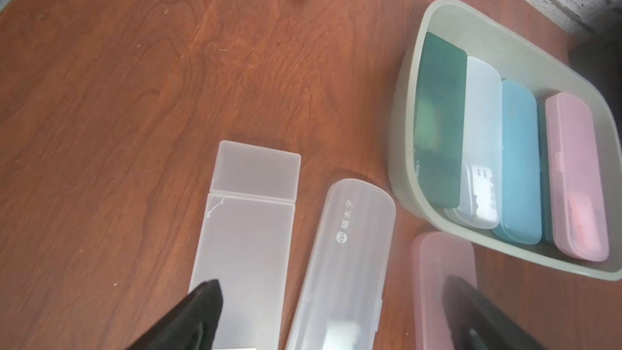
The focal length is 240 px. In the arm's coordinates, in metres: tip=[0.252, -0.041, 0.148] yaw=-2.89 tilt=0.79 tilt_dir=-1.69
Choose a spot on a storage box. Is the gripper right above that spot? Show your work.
Storage box: at (452, 20)
Where the gripper would land: (286, 249)
Offset right in the picture ≈ 0.191 m
Offset up in the picture ≈ 0.250 m
Picture right, in the arm's axes = (cos(yaw), sin(yaw)) = (cos(-2.89), sin(-2.89)) = (-0.969, -0.249)
Picture up, in the arm's axes = (-sin(yaw), cos(yaw)) = (0.249, -0.969)
Move = offset right * picture right + offset up * picture up = 0.191 * (-0.969, -0.249) + 0.250 * (0.249, -0.969) = (-0.123, -0.290) m
Target = tip + move = (0.252, -0.041) + (-0.123, -0.290) = (0.129, -0.331) m
Distance to move = sqrt((-0.123)^2 + (-0.290)^2) = 0.315 m
Lined up (within 0.02 m)? 0.315 >= 0.02, so no
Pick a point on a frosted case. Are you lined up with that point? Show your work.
Frosted case: at (336, 321)
Where the gripper would land: (286, 249)
Offset right in the picture ≈ 0.049 m
Offset up in the picture ≈ -0.059 m
Picture right, in the arm's axes = (cos(yaw), sin(yaw)) = (cos(-2.89), sin(-2.89)) = (-0.969, -0.249)
Picture up, in the arm's axes = (-sin(yaw), cos(yaw)) = (0.249, -0.969)
Move = offset right * picture right + offset up * picture up = 0.049 * (-0.969, -0.249) + (-0.059) * (0.249, -0.969) = (-0.062, 0.045) m
Target = tip + move = (0.252, -0.041) + (-0.062, 0.045) = (0.190, 0.004) m
Distance to move = sqrt((-0.062)^2 + 0.045^2) = 0.077 m
Lined up (within 0.02 m)? 0.077 >= 0.02, so no
